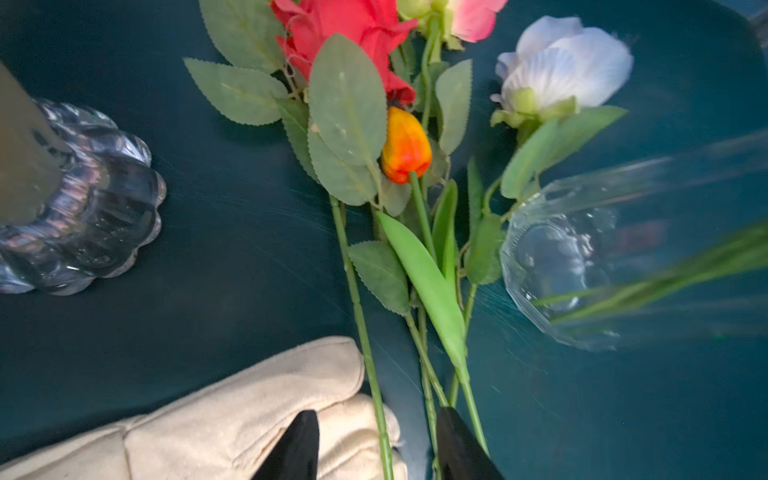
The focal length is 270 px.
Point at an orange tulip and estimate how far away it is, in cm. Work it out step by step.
Location: (406, 154)
Edge pixels: (385, 144), (431, 150)
Apparent span = √((431 - 385)² + (150 - 144)²) = 46 px
Actual span ≈ 2.7 cm
Depth = focal length · actual span / apparent span = 270 · 2.7 / 46 = 15.8 cm
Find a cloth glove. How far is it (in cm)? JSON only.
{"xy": [212, 435], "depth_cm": 13.8}
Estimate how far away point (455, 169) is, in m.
0.205
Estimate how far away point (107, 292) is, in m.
0.137
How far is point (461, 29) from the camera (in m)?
0.188
